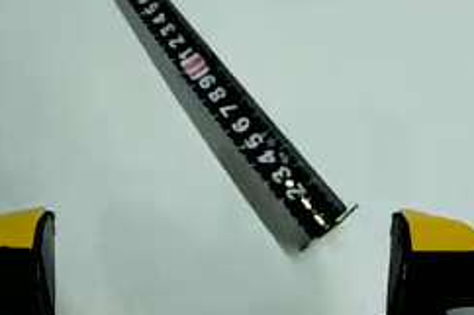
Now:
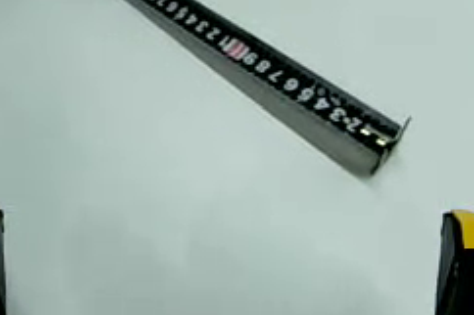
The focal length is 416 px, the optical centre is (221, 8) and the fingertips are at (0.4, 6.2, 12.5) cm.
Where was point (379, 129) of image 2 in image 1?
[321, 205]
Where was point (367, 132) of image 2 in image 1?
[308, 204]
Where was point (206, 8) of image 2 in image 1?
[176, 10]
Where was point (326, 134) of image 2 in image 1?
[263, 193]
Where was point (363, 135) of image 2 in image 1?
[302, 208]
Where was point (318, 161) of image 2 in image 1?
[250, 220]
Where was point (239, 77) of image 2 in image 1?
[189, 101]
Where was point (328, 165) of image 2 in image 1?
[259, 228]
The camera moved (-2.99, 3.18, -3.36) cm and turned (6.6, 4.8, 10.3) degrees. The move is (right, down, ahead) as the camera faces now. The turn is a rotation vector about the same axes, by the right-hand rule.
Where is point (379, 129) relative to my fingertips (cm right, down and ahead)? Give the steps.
Same point in image 1: (321, 205)
Lens distortion: large, but it has little effect on this depth
With the camera's turn undone = (321, 205) rotated by (-6.6, -4.8, -10.3) degrees = (329, 243)
Parallax in y = 243 - 129 = 114 px
Pixels from centre = 243 - 8 = 235 px
Depth = (focal length × move down - pixels from centre × move ahead) / parallax = (416 × 3.18 - 235 × (-3.36)) / 114 = (1322.88 - (-789.6)) / 114 = 2112.48 / 114 = 18.5 cm
Right of the camera ≈ 7.6 cm
Down from the camera ≈ 5.9 cm
Offset = (right, down, depth) - fingertips = (7.6, 5.9, 18.5) - (0.4, 6.2, 12.5) = (7.2, -0.3, 6.0) cm
Between the fingers? no
